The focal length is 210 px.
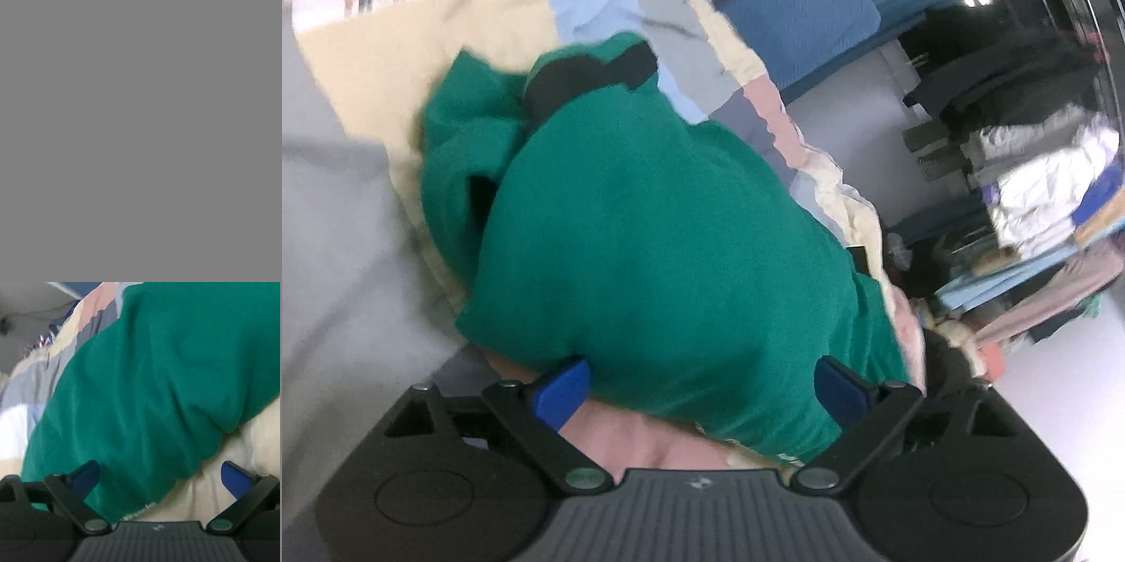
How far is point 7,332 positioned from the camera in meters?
1.16

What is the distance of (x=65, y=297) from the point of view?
1116mm

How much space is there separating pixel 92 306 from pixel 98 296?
0.138 ft

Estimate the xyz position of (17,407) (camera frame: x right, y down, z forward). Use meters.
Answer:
(-0.395, -0.043, 0.606)

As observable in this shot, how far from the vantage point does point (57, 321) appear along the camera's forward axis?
1177mm

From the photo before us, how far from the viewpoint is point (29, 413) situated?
1.919ft

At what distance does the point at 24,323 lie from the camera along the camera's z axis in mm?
1184

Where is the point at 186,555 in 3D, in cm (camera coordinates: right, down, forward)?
(1.1, 3.5, 4.6)

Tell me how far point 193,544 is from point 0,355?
1417 mm

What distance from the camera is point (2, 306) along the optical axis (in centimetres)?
103.2

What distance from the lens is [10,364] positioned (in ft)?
3.62

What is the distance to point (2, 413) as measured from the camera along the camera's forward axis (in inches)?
24.79

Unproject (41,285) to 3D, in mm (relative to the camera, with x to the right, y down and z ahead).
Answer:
(-621, -816, 1005)

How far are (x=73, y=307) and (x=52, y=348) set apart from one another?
2.141 ft

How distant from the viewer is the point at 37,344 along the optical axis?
127.1 centimetres
